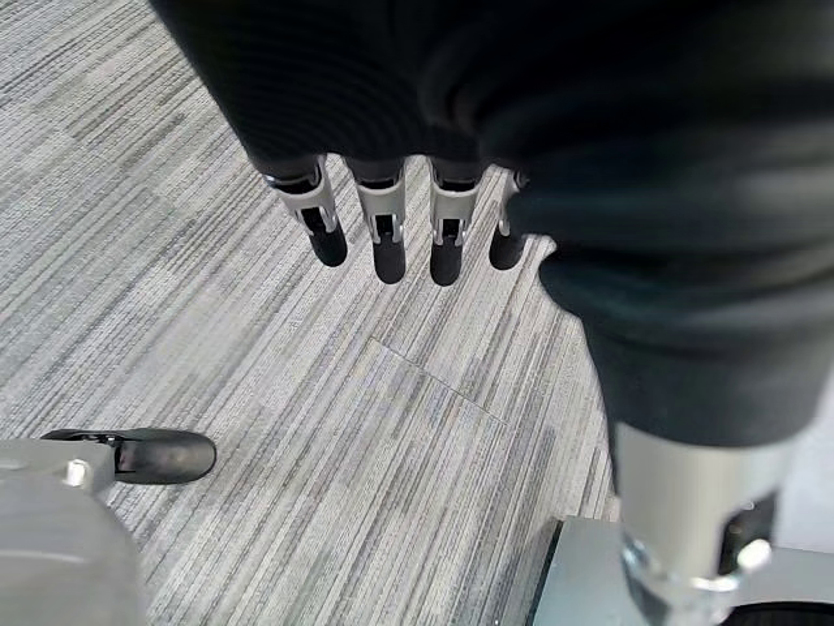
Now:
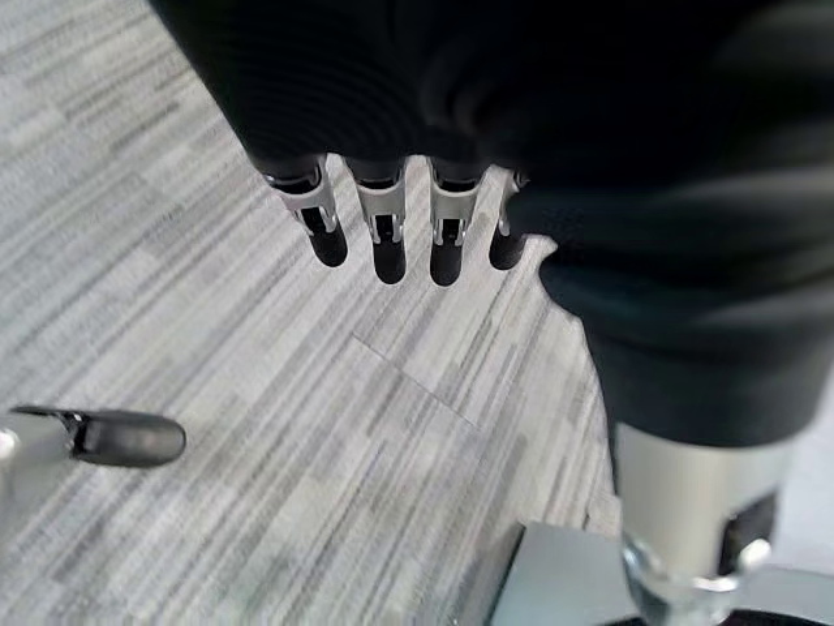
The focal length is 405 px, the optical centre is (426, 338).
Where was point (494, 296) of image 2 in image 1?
[512, 287]
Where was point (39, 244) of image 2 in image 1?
[59, 269]
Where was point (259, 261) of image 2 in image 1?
[275, 269]
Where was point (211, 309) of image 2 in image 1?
[232, 321]
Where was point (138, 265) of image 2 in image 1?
[157, 282]
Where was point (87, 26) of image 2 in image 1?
[88, 45]
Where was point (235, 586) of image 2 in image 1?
[274, 596]
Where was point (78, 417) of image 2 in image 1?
[111, 438]
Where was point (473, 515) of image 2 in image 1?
[506, 512]
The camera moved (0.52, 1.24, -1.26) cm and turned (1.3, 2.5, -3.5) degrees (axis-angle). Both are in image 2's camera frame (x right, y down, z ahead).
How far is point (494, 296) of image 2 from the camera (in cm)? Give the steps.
In image 1: (512, 287)
Lens distortion: small
With the camera's turn undone = (512, 287) rotated by (-1.3, -2.5, 3.5) degrees = (496, 301)
Shift in y = 301 − 296 = 5 px, too small to triangulate
Depth by eye ≈ 82.9 cm
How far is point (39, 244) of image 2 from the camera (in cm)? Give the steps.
In image 1: (59, 269)
Lens distortion: small
With the camera's turn undone = (59, 269) rotated by (-1.3, -2.5, 3.5) degrees = (32, 252)
Shift in y = 252 − 244 = 8 px, too small to triangulate
Depth by eye ≈ 48.9 cm
